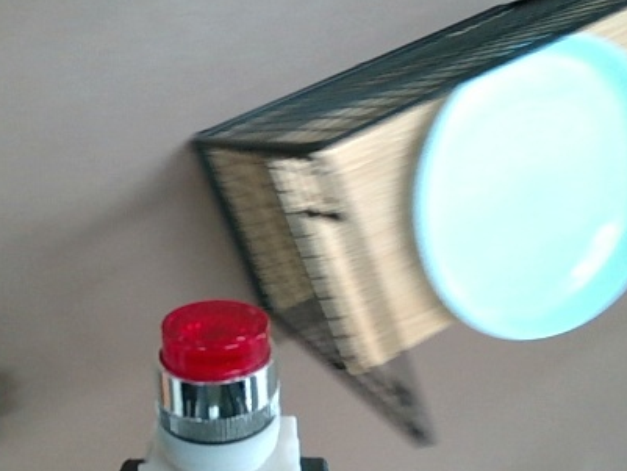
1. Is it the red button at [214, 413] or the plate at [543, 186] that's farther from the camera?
the plate
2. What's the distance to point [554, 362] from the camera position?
~65.3 cm
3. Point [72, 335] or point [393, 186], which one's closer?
point [393, 186]
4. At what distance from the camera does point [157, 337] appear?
~48.0 cm
